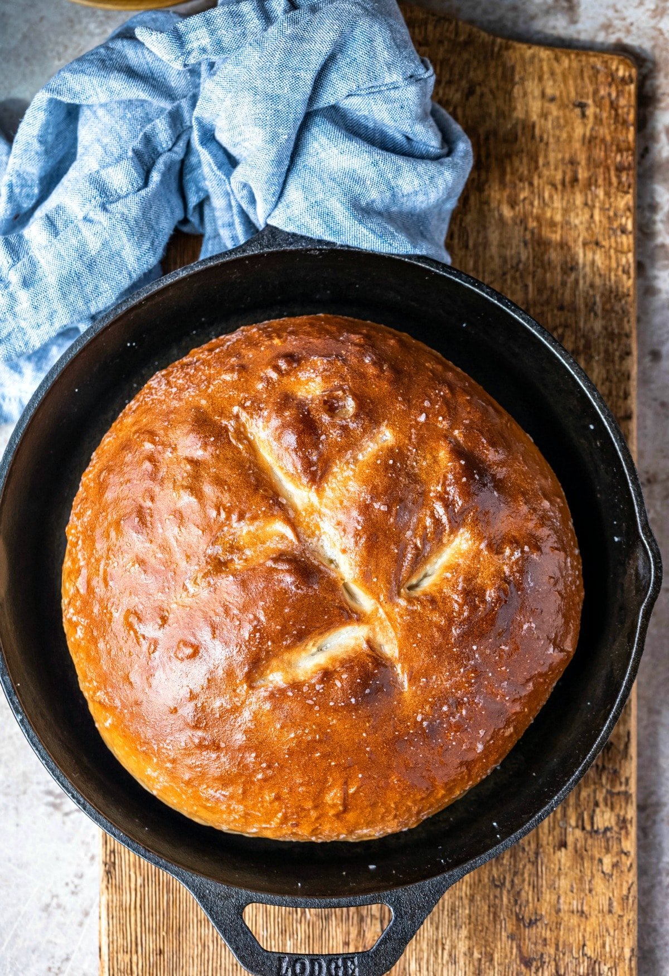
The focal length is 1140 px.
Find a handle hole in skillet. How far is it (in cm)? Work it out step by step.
Pixel: (316, 928)
Endpoints: (248, 926), (385, 928)
Size in pixels = sqrt((385 - 248)^2 + (928 - 926)^2) = 137 px
Real size: about 7.0 cm
Depth = focal length * real size / size in pixels = 1140 * 7.0 / 137 = 58.2 cm
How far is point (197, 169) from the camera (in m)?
0.57
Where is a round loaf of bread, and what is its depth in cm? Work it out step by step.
Pixel: (316, 581)
Endpoints: (250, 830), (383, 327)
Size in pixels = sqrt((383 - 250)^2 + (830 - 327)^2) = 520 px
Real size: about 22.1 cm
Depth = focal length * real size / size in pixels = 1140 * 22.1 / 520 = 48.5 cm
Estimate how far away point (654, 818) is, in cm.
66.6
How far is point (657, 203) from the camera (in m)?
0.65
